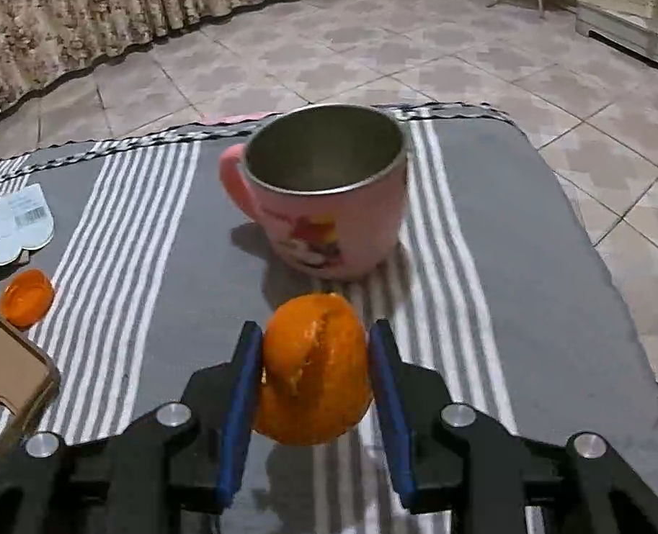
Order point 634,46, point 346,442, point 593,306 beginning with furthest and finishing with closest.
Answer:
point 634,46 → point 593,306 → point 346,442

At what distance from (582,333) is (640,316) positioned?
2.296ft

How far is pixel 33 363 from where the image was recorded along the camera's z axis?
0.681 ft

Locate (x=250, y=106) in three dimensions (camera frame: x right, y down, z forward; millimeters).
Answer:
(-256, -523, 1365)

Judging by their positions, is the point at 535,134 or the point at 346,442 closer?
the point at 346,442

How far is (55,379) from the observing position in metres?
0.20

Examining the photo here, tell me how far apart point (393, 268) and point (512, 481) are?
0.18m

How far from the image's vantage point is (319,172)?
0.23 m

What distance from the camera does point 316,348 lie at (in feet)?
0.39

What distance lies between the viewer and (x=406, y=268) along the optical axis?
0.23 m

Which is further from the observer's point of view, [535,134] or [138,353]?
[535,134]

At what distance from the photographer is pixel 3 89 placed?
159.2 cm

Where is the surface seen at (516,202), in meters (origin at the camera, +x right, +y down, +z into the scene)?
(0.117, -0.038, 0.257)

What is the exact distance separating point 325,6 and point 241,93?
3.306 feet

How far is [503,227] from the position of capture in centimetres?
24.6

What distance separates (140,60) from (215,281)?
2.06 metres

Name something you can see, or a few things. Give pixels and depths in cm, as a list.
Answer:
- pink mug (333, 196): 17.6 cm
- striped tablecloth (140, 240): 27.0 cm

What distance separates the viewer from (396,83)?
136.3 centimetres
